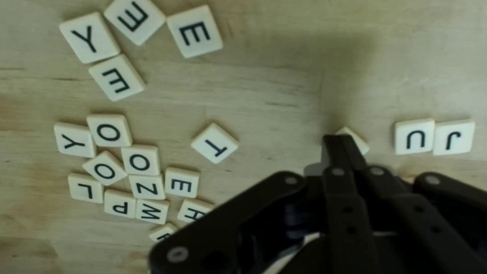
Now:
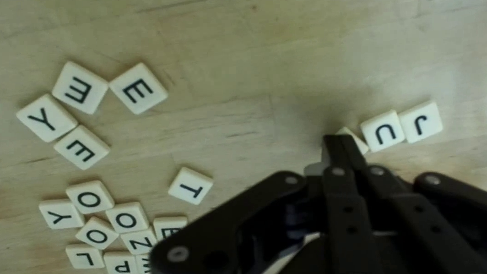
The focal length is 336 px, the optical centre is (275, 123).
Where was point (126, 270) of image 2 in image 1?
[123, 211]
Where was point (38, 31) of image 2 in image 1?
out of view
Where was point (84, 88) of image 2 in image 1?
[140, 16]
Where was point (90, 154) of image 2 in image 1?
[125, 86]
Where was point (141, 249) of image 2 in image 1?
[145, 193]
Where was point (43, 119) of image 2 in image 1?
[86, 38]
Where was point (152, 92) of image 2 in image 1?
[208, 39]
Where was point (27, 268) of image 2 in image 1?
[22, 186]
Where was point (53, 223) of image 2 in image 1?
[63, 148]
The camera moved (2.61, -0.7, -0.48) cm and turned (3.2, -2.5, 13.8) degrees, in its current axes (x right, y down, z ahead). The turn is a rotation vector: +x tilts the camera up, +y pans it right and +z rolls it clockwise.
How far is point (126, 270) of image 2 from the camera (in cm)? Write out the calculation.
Match in image 1: (123, 211)
Lens distortion: small
With the camera's turn undone = (123, 211) rotated by (-3.2, 2.5, -13.8) degrees = (165, 262)
Disparity in x = 165 - 126 = 39 px
Pixels from centre = 165 - 275 = -110 px
Depth = (focal length * move right - pixels from centre * move ahead) / disparity = (336 * 2.61 - (-110) * (-0.48)) / 39 = (876.96 - 52.8) / 39 = 824.16 / 39 = 21.1 cm
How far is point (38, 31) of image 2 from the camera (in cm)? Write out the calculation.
Match in image 1: out of view, so can't triangulate
Depth by eye ~ 13.7 cm
